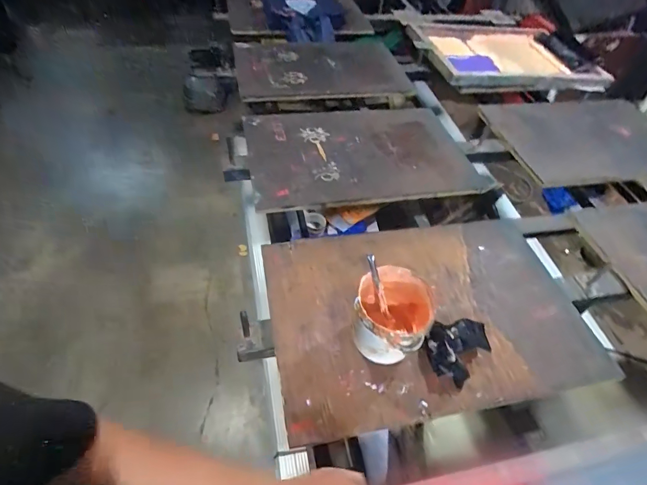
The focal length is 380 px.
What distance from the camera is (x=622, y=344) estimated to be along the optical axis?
5.872 feet

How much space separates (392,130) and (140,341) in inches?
55.31

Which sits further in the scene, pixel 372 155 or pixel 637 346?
pixel 637 346

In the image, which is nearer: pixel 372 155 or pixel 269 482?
pixel 269 482

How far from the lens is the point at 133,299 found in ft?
5.858

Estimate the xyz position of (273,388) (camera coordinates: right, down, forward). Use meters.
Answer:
(-0.199, 0.577, 1.521)

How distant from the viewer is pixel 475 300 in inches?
30.37

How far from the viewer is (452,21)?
6.696 feet

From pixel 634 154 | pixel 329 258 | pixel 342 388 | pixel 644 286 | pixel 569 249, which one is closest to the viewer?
pixel 342 388

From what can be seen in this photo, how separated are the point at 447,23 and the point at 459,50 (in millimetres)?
501

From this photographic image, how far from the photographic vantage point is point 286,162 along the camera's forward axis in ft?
3.427

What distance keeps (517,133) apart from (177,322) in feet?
5.118

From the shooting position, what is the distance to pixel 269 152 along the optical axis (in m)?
1.092

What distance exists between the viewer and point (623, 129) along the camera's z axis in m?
1.263

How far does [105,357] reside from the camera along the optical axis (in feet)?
5.584

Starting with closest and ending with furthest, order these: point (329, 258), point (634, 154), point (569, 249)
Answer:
point (329, 258) < point (634, 154) < point (569, 249)

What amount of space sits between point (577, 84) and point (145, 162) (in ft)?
8.018

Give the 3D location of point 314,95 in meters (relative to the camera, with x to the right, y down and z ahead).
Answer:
(-0.030, -0.502, 1.313)

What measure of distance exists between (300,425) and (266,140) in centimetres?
79.7

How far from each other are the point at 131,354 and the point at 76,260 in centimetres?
51.6

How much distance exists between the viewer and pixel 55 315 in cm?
172.1

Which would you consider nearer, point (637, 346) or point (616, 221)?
point (616, 221)

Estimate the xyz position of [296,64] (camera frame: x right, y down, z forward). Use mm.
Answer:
(-107, -716, 1543)
